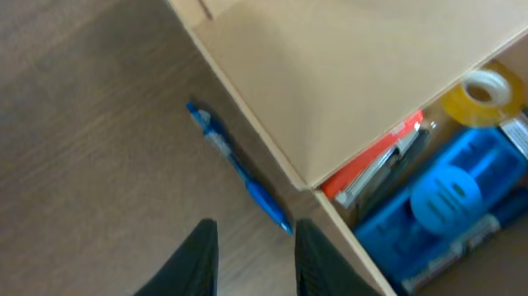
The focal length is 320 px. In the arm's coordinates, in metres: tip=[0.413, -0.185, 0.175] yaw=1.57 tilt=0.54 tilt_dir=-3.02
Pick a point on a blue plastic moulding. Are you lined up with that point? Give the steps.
Blue plastic moulding: pixel (475, 170)
Going straight down, the gripper lands at: (273, 177)
Offset right in the picture ≈ 0.160 m
Offset up in the picture ≈ 0.010 m
Picture right, in the arm's axes = (cos(yaw), sin(yaw)) = (cos(1.57), sin(1.57)) = (0.001, 1.000)
Picture up, in the arm's axes = (-sin(yaw), cos(yaw)) = (-1.000, 0.001)
Move = offset right × picture right + offset up × picture up = 0.160 × (0.001, 1.000) + 0.010 × (-1.000, 0.001) = (-0.010, 0.160) m
Goal = tip + move = (0.413, -0.185) + (-0.010, 0.160) = (0.403, -0.025) m
Length of the move = √((-0.010)² + 0.160²) = 0.160 m
Lined up (within 0.02 m)? 0.160 ≥ 0.02, so no
